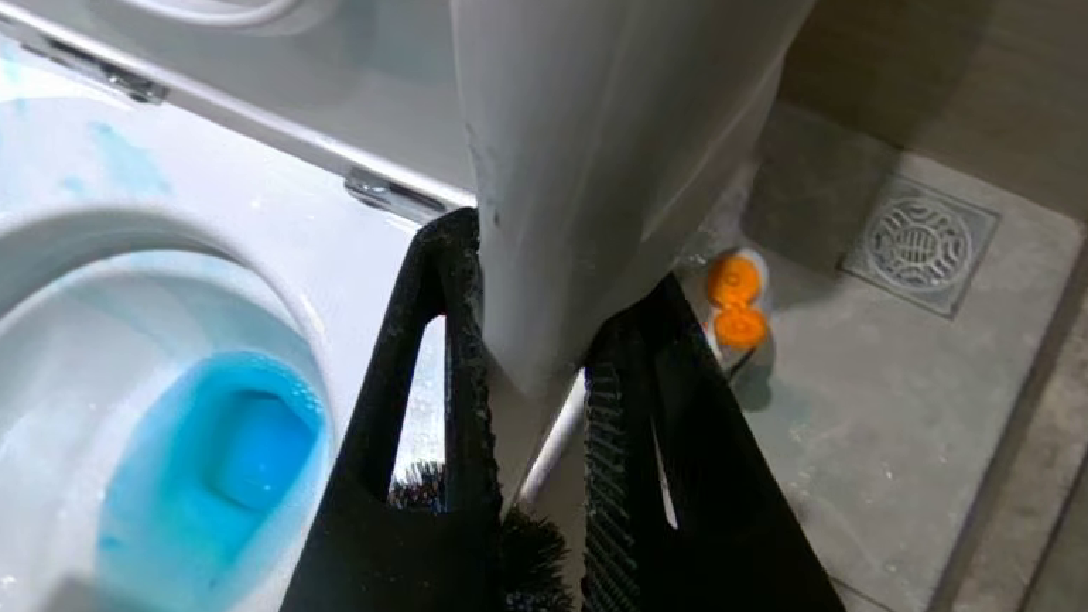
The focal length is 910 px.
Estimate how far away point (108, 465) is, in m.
0.583
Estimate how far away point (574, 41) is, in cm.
6.6
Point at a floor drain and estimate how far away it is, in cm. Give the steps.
Location: (919, 245)
Edge pixels: (869, 216), (975, 266)
Size in the image = √((975 - 869)² + (266 - 216)²) = 117 px
True size ≈ 9.5 cm
Depth = focal length × true size / size in the image = 910 × 9.5 / 117 = 73.9 cm
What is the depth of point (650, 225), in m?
0.083
